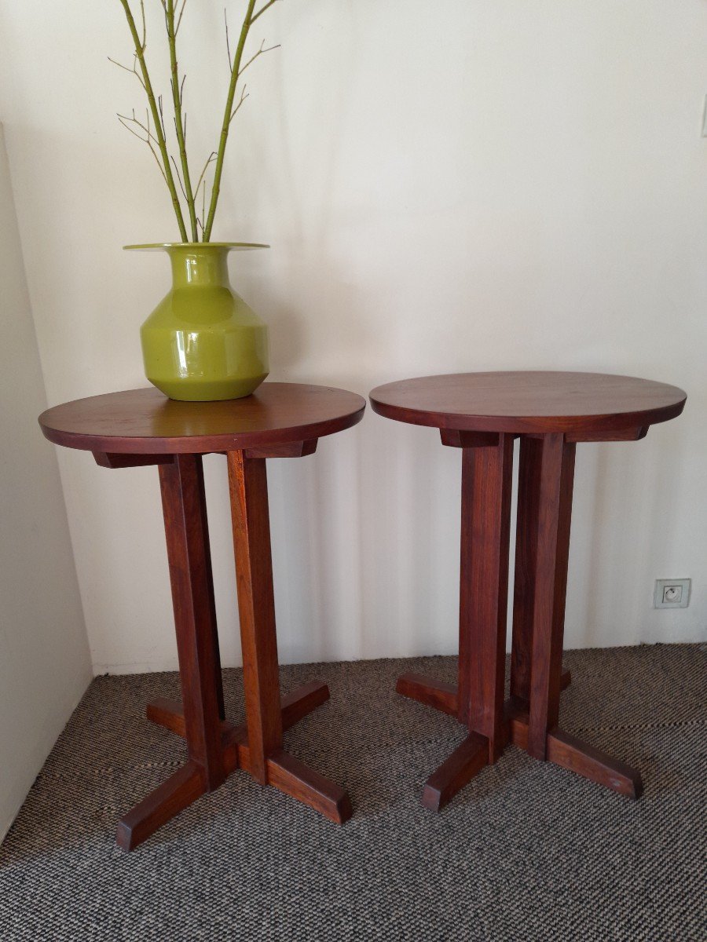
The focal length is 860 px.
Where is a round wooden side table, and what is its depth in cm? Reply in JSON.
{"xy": [190, 575], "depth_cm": 166.0}
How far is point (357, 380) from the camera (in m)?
2.081
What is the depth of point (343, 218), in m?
1.980
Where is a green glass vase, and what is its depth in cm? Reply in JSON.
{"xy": [203, 329], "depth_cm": 160.3}
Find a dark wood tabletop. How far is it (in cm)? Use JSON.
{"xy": [201, 419], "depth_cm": 149.7}
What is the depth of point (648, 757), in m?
1.827
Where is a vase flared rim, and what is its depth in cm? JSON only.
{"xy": [198, 246], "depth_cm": 162.3}
